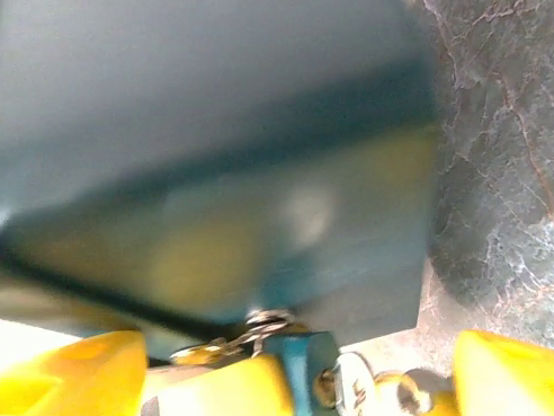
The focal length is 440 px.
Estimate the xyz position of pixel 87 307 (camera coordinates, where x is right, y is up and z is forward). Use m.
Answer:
(-0.033, -0.017, 0.078)

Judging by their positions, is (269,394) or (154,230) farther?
(269,394)

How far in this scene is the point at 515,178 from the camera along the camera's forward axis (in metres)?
0.127

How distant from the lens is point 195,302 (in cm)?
8.8

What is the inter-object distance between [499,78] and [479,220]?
50 mm

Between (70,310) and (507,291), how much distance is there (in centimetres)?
13.0

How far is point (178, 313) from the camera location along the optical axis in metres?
0.092

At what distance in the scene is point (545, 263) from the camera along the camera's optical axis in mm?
123

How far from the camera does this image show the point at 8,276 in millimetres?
63

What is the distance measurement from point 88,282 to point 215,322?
0.130 feet

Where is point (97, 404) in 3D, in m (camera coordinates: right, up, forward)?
(-0.030, -0.033, 0.077)

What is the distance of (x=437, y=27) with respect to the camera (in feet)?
0.476

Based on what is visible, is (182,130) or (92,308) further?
(92,308)

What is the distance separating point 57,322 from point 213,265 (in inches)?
1.28

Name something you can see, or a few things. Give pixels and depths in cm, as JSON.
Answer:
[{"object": "key", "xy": [353, 392], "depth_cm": 10.2}, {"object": "teal padlock", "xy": [305, 406], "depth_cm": 9.9}]

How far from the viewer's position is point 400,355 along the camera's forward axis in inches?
9.82

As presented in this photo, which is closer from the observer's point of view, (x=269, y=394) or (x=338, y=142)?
(x=338, y=142)

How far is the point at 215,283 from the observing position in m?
0.082
